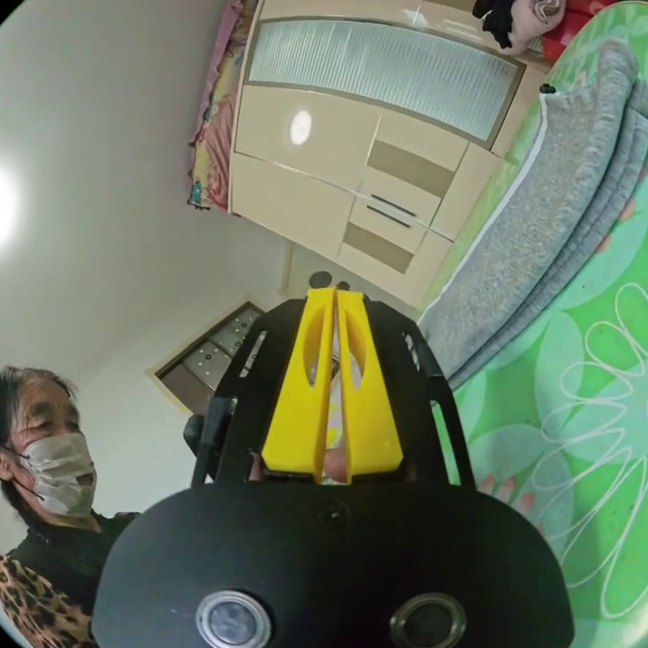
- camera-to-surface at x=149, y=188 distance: 1.60 m.
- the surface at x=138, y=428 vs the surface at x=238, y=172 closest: The surface at x=238, y=172.
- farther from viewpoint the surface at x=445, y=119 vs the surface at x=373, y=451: The surface at x=445, y=119.
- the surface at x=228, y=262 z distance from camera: 3.16 m.
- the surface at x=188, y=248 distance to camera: 2.42 m.
